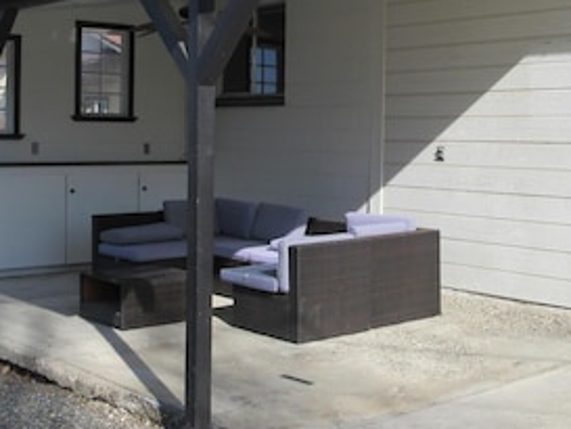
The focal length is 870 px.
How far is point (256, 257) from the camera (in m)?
7.051
